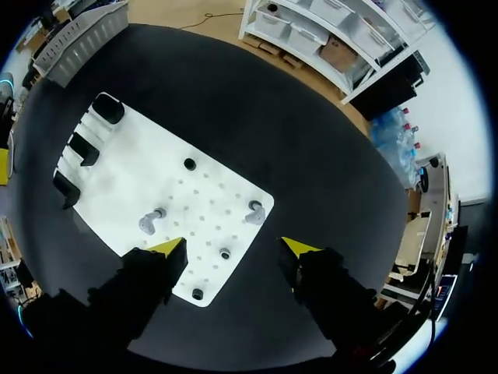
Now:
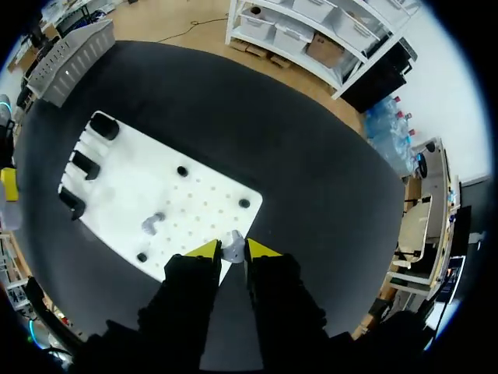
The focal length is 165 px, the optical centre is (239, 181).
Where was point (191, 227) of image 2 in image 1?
[193, 227]
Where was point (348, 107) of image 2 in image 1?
[356, 113]
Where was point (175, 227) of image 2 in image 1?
[176, 225]
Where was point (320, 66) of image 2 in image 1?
[332, 70]
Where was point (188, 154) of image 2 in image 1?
[197, 146]
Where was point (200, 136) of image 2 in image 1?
[211, 128]
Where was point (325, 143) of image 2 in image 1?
[340, 148]
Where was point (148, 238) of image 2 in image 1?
[145, 236]
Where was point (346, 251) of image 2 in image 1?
[350, 261]
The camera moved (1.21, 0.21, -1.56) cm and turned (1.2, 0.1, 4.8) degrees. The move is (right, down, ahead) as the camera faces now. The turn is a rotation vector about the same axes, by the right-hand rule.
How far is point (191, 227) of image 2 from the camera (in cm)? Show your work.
Match in image 1: (193, 227)
Lens distortion: small
Corrected for the turn = (193, 227) rotated by (-1.2, -0.1, -4.8) degrees = (197, 235)
Parallax in y = 235 - 227 = 8 px, too small to triangulate
Estimated depth ≈ 18.0 cm
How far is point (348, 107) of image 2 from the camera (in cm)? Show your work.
Match in image 1: (356, 113)
Lens distortion: too large to triangulate
Estimated depth ≈ 124.0 cm
